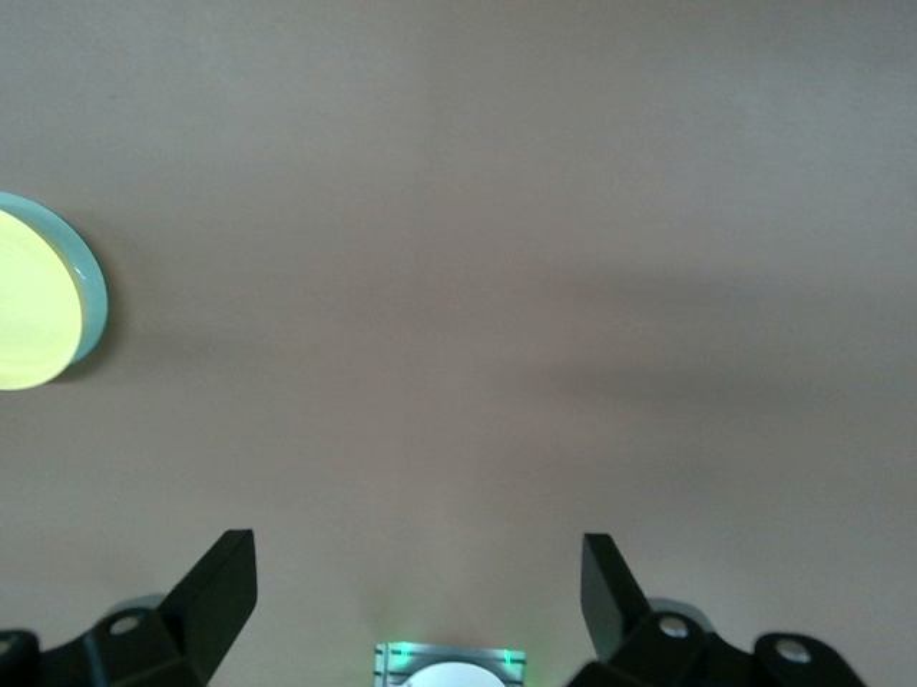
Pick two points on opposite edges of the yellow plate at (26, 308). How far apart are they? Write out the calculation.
True span ≈ 13.9 cm
Edges: (41, 239), (41, 384)
Span in the image = 384 − 239 = 145 px
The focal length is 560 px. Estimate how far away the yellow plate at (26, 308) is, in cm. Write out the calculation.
Distance from the camera = focal length × true span ÷ span in the image = 560 × 13.9 ÷ 145 = 53.7 cm
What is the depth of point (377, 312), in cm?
56.2
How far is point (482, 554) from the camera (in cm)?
65.8
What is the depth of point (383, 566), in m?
0.66
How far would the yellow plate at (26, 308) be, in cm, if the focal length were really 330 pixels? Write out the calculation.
Distance from the camera = focal length × true span ÷ span in the image = 330 × 13.9 ÷ 145 = 31.6 cm
